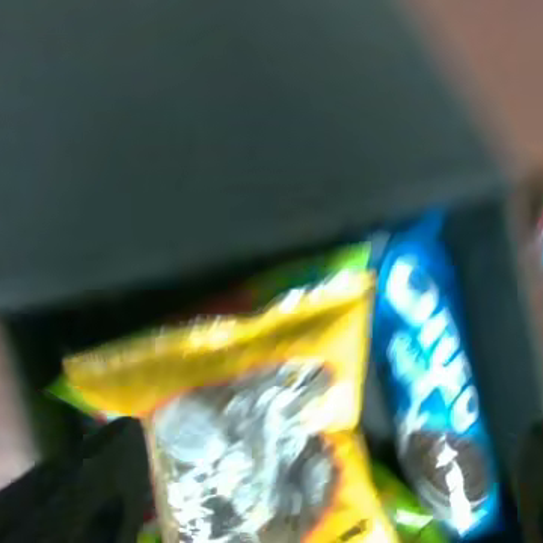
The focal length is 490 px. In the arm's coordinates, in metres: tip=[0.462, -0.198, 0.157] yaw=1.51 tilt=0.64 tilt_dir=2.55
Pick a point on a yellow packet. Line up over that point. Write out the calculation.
Yellow packet: at (249, 438)
Where the gripper would land: (237, 380)
Offset right in the image ≈ 0.007 m
Offset up in the image ≈ -0.024 m
Image right, in the arm's axes = (cos(yaw), sin(yaw)) = (cos(1.51), sin(1.51)) = (0.061, 0.998)
Image up, in the arm's axes = (-sin(yaw), cos(yaw)) = (-0.998, 0.061)
Move = offset right × image right + offset up × image up = 0.007 × (0.061, 0.998) + (-0.024) × (-0.998, 0.061) = (0.024, 0.006) m
Target = tip + move = (0.462, -0.198) + (0.024, 0.006) = (0.486, -0.192) m
Distance to move = √(0.024² + 0.006²) = 0.025 m
Lined up before the move (within 0.02 m)? 0.025 ≥ 0.02, so no
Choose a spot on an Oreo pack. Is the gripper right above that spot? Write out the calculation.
Oreo pack: at (436, 376)
Where the gripper would land: (237, 380)
Offset right in the image ≈ 0.102 m
Offset up in the image ≈ -0.005 m
Image right, in the arm's axes = (cos(yaw), sin(yaw)) = (cos(1.51), sin(1.51)) = (0.061, 0.998)
Image up, in the arm's axes = (-sin(yaw), cos(yaw)) = (-0.998, 0.061)
Move = offset right × image right + offset up × image up = 0.102 × (0.061, 0.998) + (-0.005) × (-0.998, 0.061) = (0.011, 0.101) m
Target = tip + move = (0.462, -0.198) + (0.011, 0.101) = (0.473, -0.097) m
Distance to move = √(0.011² + 0.101²) = 0.102 m
Lined up (within 0.02 m)? 0.102 ≥ 0.02, so no
